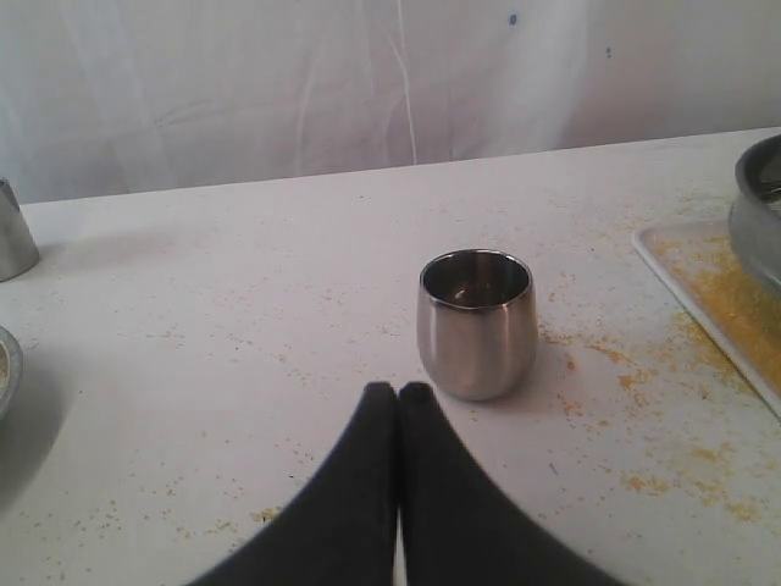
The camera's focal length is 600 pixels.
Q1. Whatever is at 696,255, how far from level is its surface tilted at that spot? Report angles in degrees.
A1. 1

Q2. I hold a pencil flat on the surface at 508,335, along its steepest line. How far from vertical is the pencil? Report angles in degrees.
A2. 5

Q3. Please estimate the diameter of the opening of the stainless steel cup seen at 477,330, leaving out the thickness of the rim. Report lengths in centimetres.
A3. 6

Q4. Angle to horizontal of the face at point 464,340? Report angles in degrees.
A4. 89

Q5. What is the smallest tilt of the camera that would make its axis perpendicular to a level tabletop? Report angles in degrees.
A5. 58

